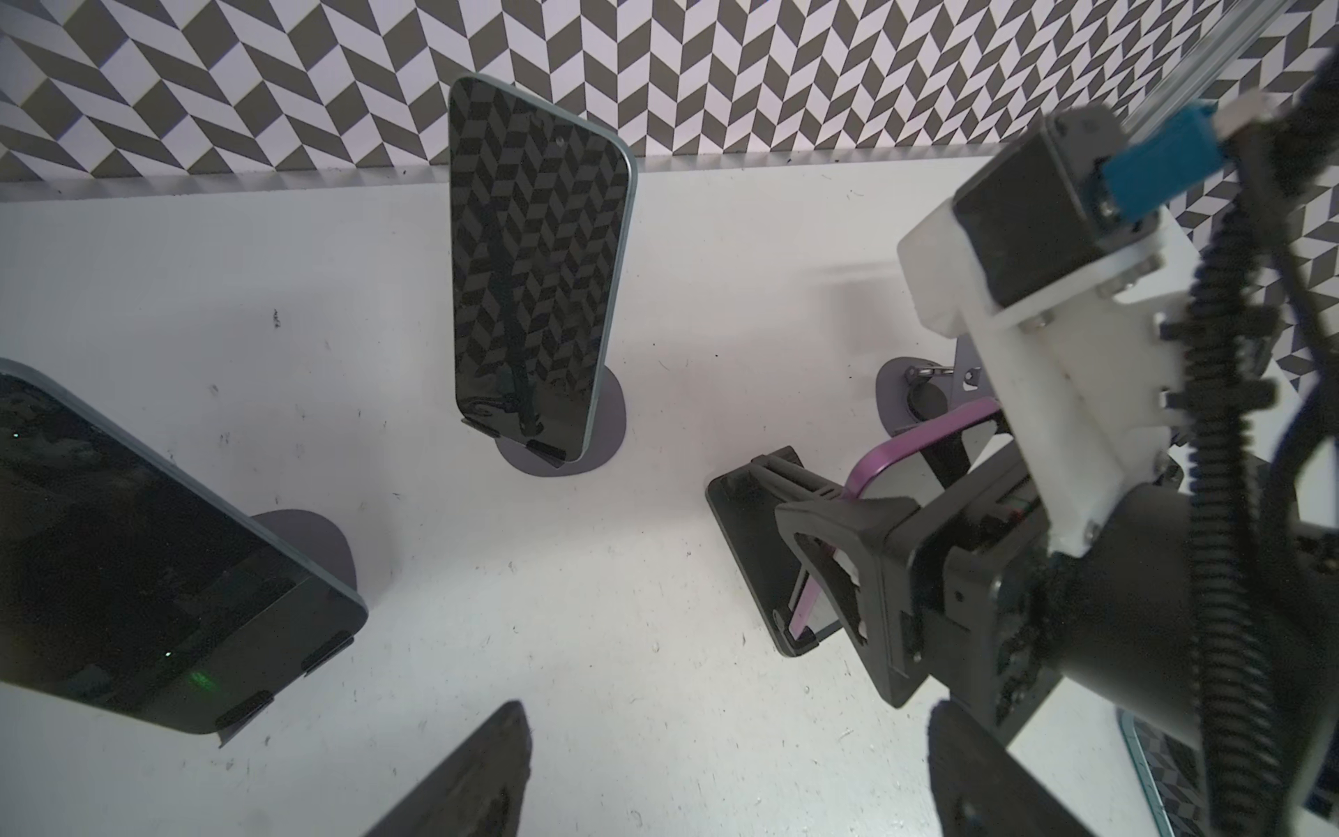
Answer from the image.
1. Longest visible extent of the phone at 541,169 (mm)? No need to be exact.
152
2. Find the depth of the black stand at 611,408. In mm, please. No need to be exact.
317
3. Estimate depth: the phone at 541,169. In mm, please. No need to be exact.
175
